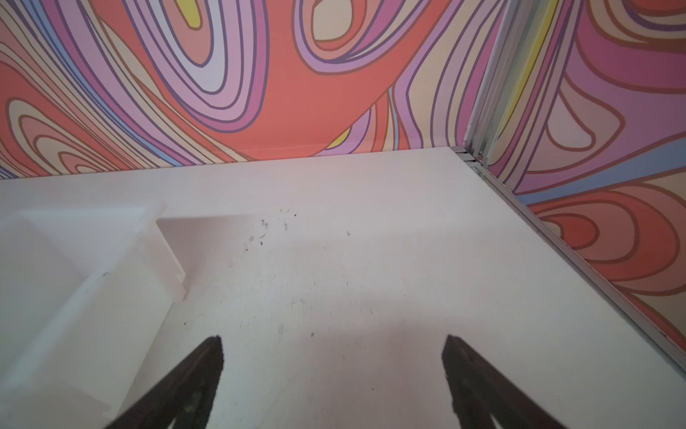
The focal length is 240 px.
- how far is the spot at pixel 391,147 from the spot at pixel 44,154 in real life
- Around 0.612m
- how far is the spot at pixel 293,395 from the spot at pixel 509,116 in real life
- Around 0.472m
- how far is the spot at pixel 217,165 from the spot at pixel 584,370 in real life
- Around 0.470m
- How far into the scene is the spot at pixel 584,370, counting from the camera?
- Around 0.166m
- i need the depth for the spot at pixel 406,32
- Around 0.355m
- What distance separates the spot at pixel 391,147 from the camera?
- Around 0.456m
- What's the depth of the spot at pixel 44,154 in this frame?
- Around 0.417m
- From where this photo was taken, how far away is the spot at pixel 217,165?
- Around 0.405m
